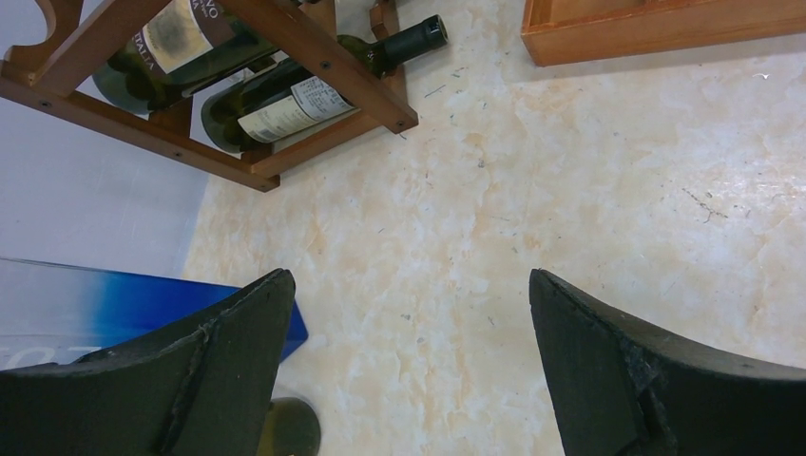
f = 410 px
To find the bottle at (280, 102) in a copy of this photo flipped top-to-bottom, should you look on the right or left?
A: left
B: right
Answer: A
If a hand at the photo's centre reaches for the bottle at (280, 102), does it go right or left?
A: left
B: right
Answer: A
